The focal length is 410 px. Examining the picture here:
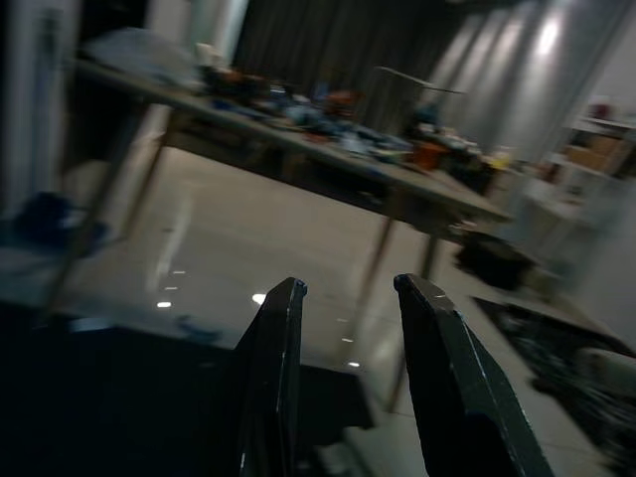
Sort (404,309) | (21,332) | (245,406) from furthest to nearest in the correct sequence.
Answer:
(21,332)
(404,309)
(245,406)

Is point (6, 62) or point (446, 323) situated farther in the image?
point (6, 62)

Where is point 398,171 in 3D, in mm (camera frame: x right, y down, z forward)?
(191, -167, 996)

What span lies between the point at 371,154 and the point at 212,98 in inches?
16.56

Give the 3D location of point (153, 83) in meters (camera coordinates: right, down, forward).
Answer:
(-0.356, -0.329, 0.850)

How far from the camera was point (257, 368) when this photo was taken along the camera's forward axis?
72mm

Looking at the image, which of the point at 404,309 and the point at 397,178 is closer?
the point at 404,309

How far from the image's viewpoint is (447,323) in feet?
0.267

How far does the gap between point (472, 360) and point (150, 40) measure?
998 mm

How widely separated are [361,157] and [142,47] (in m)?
0.537

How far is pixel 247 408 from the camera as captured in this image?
0.216 ft

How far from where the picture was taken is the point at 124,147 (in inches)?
35.71

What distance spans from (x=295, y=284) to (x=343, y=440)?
3.231 ft

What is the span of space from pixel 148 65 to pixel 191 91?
103mm

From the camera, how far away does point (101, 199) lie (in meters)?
0.916

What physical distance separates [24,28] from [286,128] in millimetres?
672

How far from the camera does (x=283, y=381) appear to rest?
70mm

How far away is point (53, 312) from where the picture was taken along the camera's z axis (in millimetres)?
966

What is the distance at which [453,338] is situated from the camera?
0.078 metres

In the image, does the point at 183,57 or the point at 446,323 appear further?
the point at 183,57

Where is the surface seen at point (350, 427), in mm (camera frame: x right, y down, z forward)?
(72, 475, 1011)

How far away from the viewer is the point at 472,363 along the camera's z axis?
2.87 inches

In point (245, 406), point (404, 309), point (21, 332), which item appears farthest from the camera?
point (21, 332)
